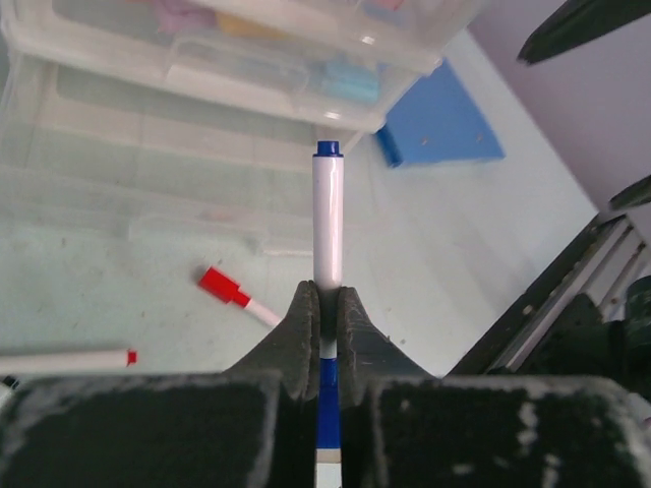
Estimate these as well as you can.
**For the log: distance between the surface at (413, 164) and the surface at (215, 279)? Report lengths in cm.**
22.5 cm

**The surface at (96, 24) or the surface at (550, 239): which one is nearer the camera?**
the surface at (96, 24)

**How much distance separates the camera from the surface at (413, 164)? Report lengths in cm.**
41.5 cm

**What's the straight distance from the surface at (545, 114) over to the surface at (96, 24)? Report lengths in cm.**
59.6 cm

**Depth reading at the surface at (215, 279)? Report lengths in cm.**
28.6 cm

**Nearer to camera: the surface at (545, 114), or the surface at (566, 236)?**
the surface at (566, 236)

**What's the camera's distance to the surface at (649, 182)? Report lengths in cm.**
12.4 cm

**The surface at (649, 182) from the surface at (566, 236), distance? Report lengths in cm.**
44.7 cm

